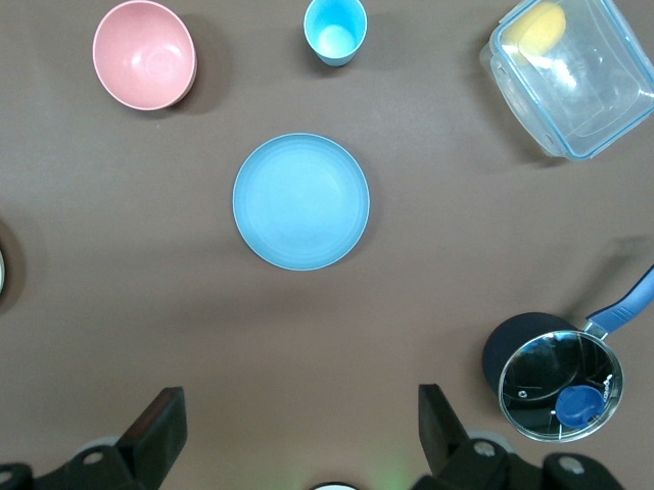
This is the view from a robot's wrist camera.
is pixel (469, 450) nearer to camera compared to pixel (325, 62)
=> yes
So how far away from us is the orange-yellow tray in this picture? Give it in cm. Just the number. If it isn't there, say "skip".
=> skip
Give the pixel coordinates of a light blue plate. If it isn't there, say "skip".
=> (300, 201)
